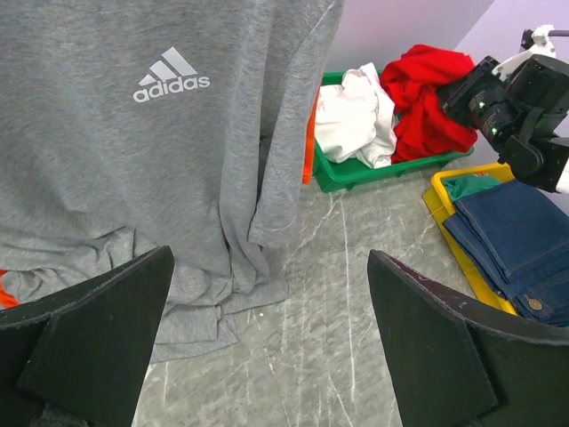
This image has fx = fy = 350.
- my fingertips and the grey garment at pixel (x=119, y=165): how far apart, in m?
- 0.192 metres
